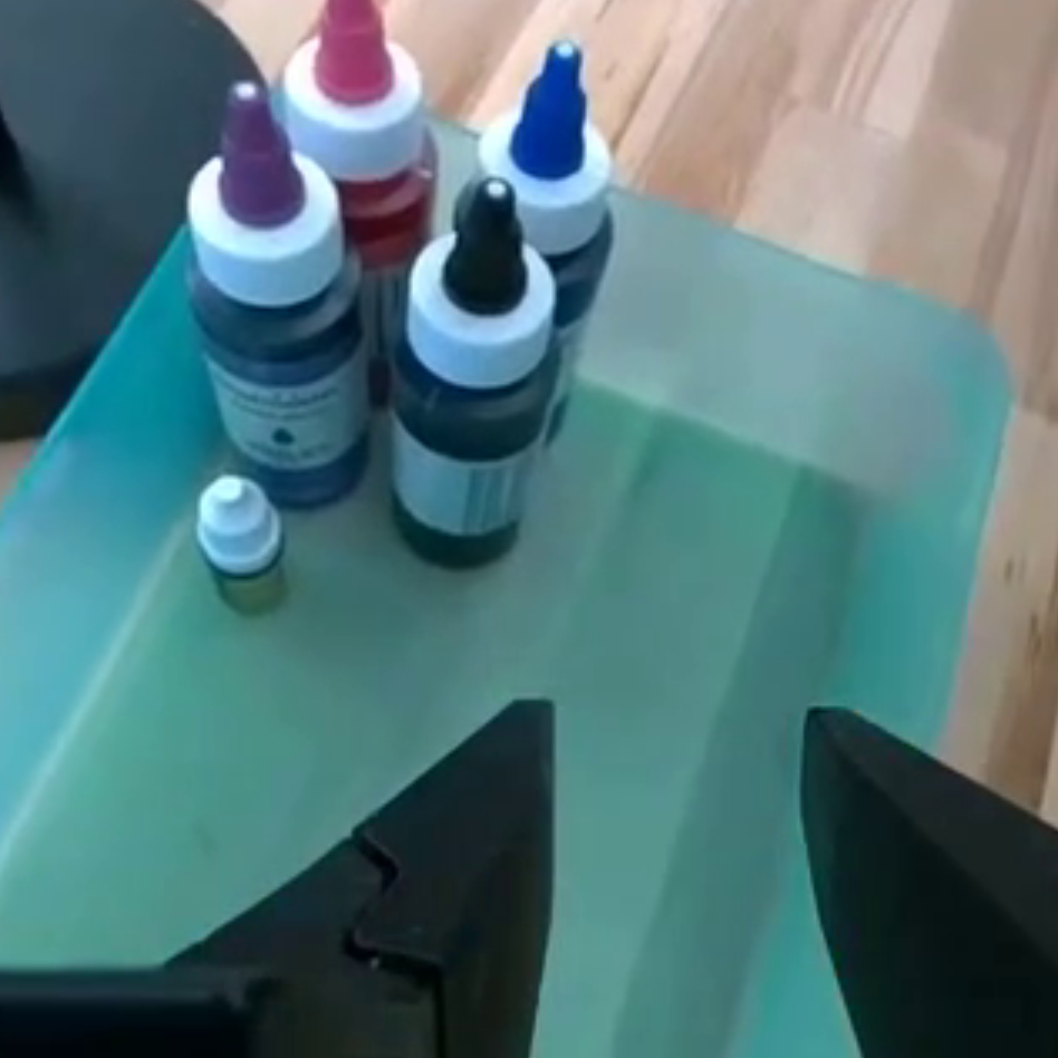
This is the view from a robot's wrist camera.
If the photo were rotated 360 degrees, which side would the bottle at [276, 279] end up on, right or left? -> left
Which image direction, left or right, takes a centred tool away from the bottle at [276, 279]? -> right
